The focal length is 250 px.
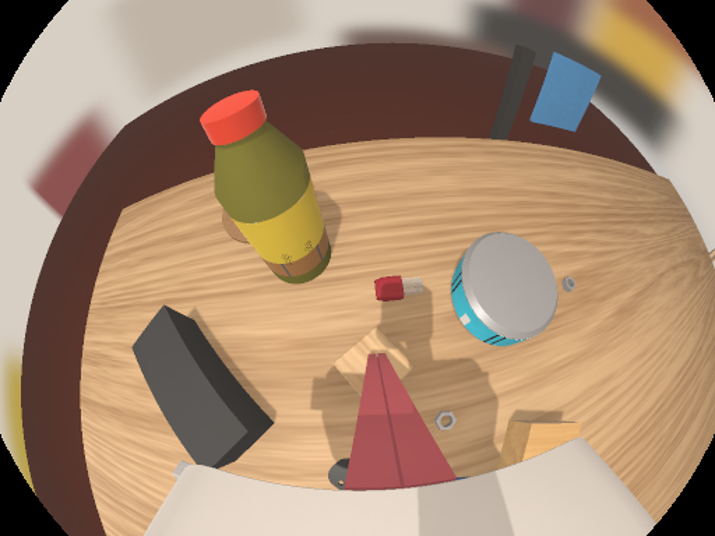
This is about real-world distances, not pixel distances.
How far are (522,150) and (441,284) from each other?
0.854ft

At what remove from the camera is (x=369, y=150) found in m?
0.268

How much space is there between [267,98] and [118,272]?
242.4 centimetres

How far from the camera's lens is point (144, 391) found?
0.502 feet

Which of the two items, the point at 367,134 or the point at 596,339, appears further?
the point at 367,134

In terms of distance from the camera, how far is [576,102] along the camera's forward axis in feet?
4.055

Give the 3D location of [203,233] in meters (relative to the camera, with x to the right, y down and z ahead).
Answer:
(-0.168, -0.037, 0.229)

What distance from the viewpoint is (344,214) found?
0.737 feet

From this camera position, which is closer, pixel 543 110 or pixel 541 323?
pixel 541 323

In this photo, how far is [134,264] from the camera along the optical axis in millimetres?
221

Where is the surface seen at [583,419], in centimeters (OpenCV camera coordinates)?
(19.7, 13.2, 11.9)

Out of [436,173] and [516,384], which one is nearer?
[516,384]

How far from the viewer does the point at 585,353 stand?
145 mm

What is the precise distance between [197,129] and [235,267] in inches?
101.19

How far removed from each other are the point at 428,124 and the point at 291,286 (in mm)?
1707

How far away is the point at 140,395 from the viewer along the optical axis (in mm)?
151

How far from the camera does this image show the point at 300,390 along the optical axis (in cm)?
15.8
